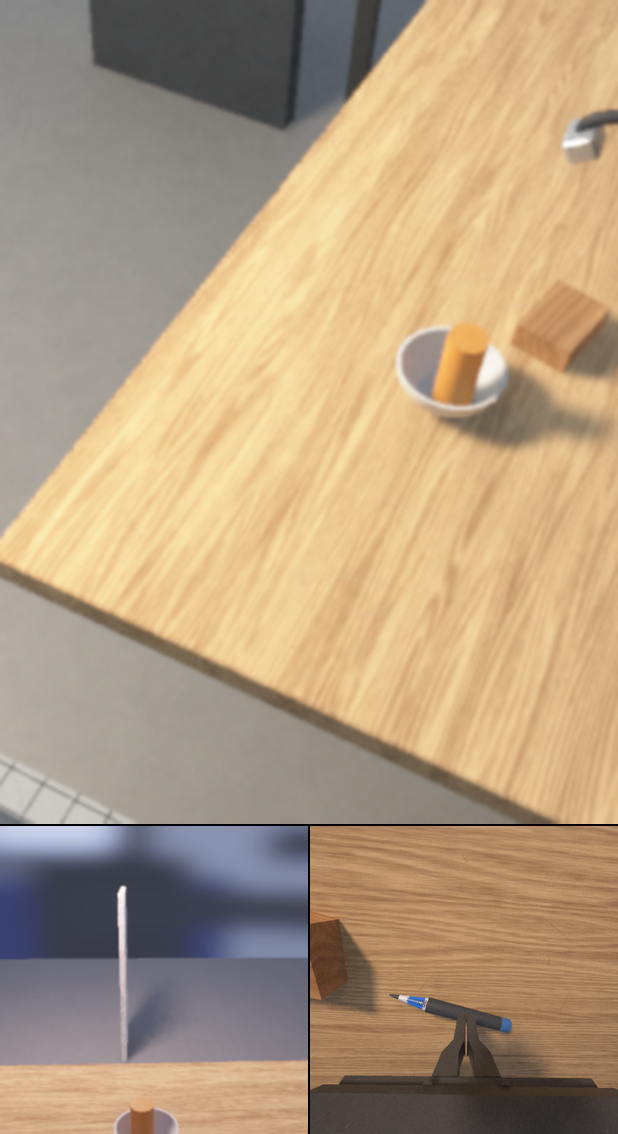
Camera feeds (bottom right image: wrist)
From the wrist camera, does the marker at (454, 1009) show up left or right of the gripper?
left
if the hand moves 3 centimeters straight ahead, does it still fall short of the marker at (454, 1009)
No.
